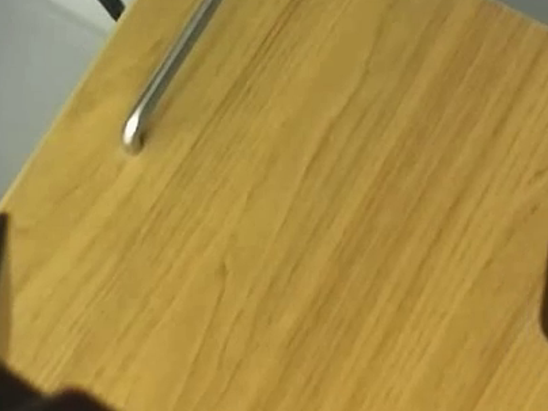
Work out how far the surface at 407,364 is from the camera's viewpoint. (in metres) A rough figure will do. About 0.42 m from the camera.
What distance is the silver bar handle seen at 185,42 from the camera at? (in metres) A rough figure will do. I'd say 0.40 m.
What distance separates the surface at 246,148 from the silver bar handle seen at 185,42? (in metres) A rough figure will do. roughly 0.05 m
